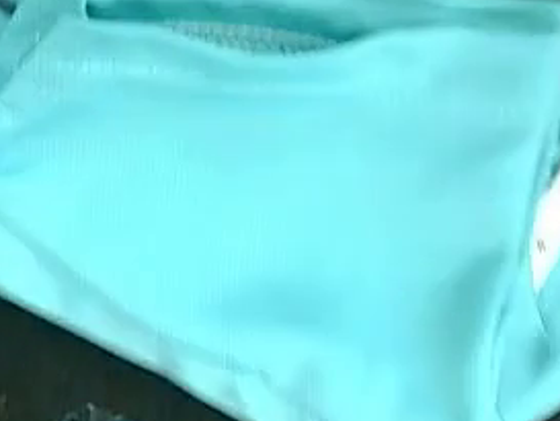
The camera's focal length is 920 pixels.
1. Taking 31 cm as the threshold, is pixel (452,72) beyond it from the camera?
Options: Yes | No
No
